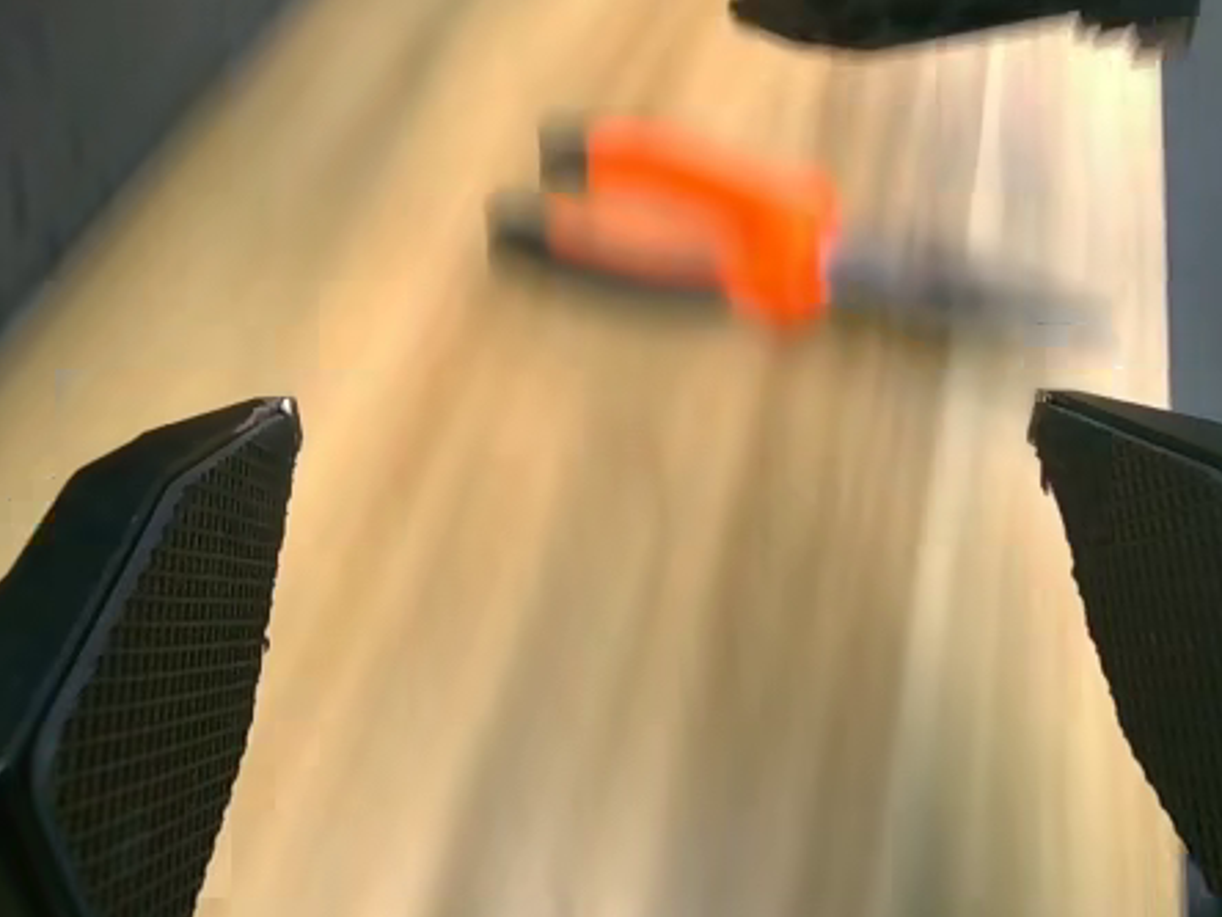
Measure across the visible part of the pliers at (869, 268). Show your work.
Real size: about 15.3 cm
Edges: (541, 177), (1085, 329)
Size in pixels = sqrt((1085 - 541)^2 + (329 - 177)^2) = 565 px
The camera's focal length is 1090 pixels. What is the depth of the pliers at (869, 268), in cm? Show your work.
Distance = focal length * real size / size in pixels = 1090 * 15.3 / 565 = 29.5 cm
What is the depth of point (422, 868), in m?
0.21
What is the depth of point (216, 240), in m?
0.31
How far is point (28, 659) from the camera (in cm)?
6.2
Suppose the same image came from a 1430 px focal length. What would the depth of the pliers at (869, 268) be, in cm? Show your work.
Distance = focal length * real size / size in pixels = 1430 * 15.3 / 565 = 38.7 cm
